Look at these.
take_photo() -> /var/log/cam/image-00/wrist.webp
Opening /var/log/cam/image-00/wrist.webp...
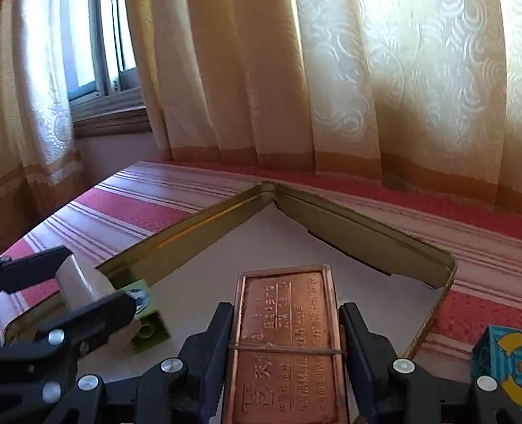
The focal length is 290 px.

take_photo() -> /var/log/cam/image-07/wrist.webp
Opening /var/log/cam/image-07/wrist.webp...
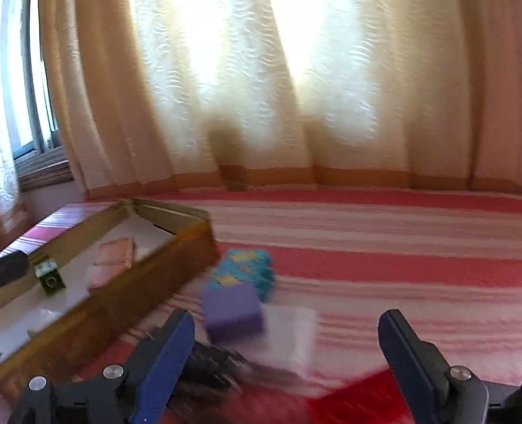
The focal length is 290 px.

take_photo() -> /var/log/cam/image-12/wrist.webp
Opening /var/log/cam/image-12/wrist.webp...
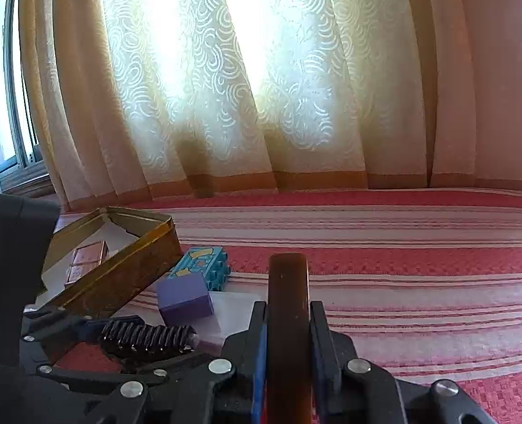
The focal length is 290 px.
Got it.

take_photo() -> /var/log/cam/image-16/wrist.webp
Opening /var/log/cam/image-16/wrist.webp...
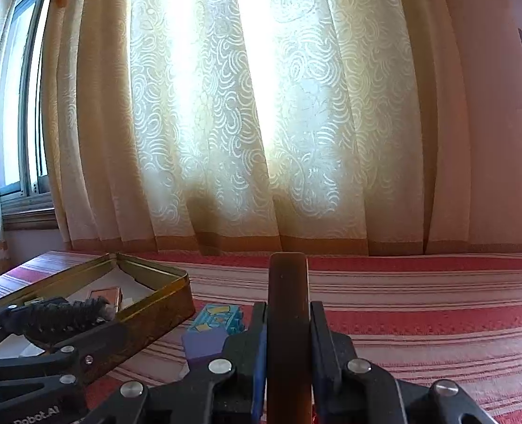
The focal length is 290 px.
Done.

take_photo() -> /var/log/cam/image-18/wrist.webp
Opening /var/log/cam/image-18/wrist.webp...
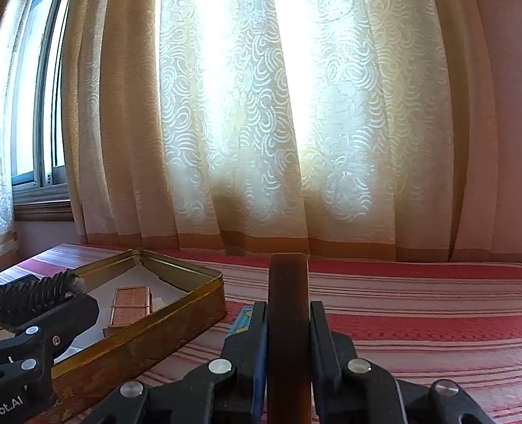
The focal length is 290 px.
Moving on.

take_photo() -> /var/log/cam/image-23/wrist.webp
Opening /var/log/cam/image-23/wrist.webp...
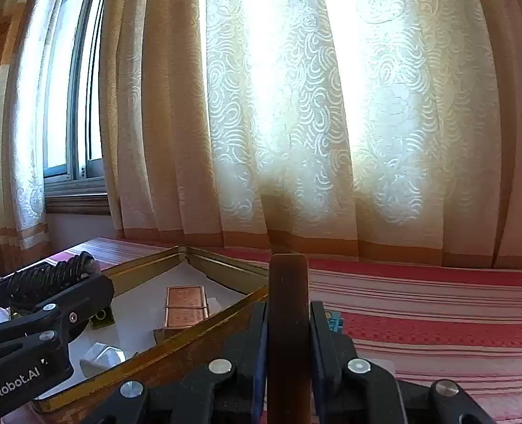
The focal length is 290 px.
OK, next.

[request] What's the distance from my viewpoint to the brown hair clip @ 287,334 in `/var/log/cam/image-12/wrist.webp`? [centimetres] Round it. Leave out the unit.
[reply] 10
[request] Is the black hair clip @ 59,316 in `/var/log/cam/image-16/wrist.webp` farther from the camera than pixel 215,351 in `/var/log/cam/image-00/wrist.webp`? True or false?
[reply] true
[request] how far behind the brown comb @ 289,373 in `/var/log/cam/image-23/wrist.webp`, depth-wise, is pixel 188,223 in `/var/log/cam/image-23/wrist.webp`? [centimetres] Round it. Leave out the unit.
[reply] 49
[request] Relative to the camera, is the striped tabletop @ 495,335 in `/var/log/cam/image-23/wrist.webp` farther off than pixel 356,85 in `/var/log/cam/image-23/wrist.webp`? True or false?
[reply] false
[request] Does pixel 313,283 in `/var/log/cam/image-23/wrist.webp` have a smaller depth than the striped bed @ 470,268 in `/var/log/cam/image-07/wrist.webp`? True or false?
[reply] false
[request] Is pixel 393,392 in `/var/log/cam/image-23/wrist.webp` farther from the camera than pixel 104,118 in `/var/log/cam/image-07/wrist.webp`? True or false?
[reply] false
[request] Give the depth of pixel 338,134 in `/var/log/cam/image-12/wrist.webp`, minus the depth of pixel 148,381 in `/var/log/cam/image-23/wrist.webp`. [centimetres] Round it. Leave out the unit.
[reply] 24
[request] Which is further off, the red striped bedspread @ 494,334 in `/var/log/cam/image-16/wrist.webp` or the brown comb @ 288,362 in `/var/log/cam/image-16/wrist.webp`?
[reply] red striped bedspread
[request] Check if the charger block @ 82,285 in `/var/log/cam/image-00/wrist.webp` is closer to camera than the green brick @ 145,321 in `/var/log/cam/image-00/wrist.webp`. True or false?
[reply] true
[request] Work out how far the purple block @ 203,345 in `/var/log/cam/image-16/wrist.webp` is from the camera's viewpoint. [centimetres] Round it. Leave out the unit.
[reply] 21
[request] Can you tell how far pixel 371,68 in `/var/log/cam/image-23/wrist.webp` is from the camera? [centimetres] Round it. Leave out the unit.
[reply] 40
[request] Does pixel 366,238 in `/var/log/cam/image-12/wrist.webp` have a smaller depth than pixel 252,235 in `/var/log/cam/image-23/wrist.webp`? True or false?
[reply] true
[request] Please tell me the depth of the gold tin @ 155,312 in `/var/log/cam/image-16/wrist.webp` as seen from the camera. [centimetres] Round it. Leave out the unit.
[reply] 28
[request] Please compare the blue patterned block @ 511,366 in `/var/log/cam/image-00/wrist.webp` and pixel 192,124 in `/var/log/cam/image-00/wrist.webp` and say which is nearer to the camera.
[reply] blue patterned block @ 511,366 in `/var/log/cam/image-00/wrist.webp`
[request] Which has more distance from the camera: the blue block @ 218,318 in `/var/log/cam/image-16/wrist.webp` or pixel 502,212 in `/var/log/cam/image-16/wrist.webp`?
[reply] pixel 502,212 in `/var/log/cam/image-16/wrist.webp`
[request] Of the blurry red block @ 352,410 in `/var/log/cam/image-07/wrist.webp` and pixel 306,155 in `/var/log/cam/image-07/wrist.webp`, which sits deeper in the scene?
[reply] pixel 306,155 in `/var/log/cam/image-07/wrist.webp`
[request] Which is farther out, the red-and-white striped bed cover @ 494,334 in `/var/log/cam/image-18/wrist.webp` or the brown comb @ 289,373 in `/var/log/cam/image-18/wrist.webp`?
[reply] red-and-white striped bed cover
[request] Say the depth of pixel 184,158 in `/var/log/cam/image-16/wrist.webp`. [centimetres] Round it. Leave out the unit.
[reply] 56
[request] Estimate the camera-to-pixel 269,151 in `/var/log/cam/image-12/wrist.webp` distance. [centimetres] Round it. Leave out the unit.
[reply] 48
